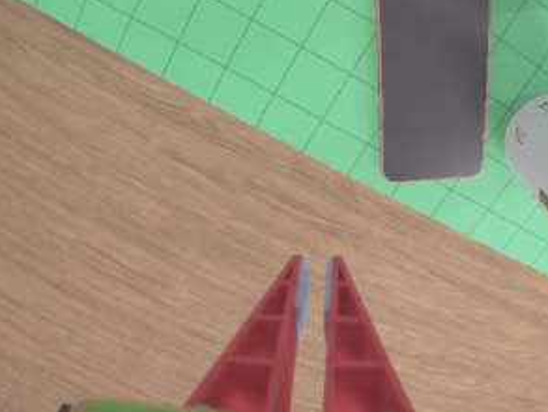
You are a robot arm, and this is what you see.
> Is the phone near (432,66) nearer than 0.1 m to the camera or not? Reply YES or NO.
NO
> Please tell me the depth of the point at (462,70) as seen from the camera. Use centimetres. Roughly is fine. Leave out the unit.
30
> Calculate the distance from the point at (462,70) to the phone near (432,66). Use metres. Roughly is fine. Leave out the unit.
0.02
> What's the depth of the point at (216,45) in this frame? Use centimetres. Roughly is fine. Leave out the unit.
32
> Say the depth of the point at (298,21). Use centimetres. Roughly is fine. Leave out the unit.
30
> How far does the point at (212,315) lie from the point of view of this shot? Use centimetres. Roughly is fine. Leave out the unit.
127
